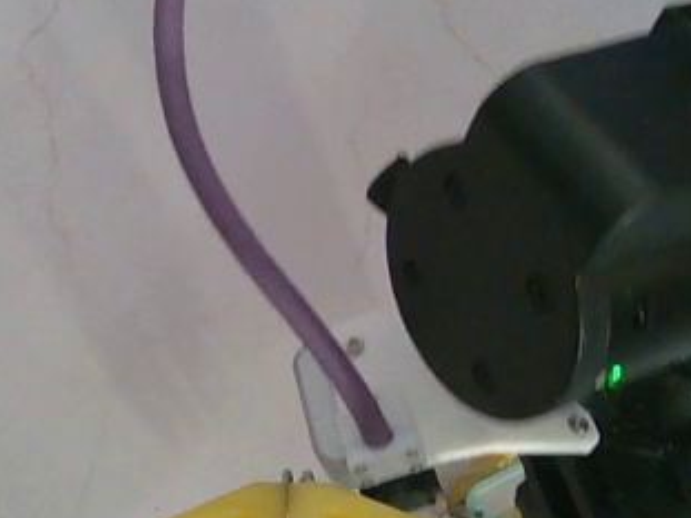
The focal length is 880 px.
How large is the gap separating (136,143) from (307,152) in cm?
9.5

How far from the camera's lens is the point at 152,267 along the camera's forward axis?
432 mm

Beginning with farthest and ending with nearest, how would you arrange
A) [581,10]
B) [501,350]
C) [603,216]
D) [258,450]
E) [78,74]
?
1. [581,10]
2. [78,74]
3. [258,450]
4. [501,350]
5. [603,216]

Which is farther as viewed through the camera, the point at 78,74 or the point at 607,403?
the point at 78,74

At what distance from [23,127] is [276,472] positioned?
0.245 metres

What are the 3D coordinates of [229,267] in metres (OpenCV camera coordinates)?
(-0.058, 0.004, 0.435)

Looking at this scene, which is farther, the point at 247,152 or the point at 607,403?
the point at 247,152

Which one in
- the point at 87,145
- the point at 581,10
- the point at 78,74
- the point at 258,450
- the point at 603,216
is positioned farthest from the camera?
the point at 581,10

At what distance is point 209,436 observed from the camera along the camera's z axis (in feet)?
1.264

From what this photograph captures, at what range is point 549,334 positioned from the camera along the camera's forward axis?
16.1 cm

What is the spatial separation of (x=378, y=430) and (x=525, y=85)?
10.2 cm

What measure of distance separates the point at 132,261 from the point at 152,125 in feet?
0.305

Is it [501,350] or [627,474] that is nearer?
[501,350]

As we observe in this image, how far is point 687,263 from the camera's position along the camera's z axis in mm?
163

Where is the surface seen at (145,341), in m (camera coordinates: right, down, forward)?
(-0.094, 0.038, 0.409)

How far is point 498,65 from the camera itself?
1.748 feet

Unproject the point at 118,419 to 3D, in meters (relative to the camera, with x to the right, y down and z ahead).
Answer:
(-0.101, 0.071, 0.386)

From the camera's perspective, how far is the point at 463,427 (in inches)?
9.00

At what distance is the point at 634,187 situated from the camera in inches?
5.65

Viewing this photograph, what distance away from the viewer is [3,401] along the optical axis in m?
0.386

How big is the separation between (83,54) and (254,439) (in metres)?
0.267

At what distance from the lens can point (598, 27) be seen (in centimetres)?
55.9

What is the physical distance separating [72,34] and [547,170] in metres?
0.441
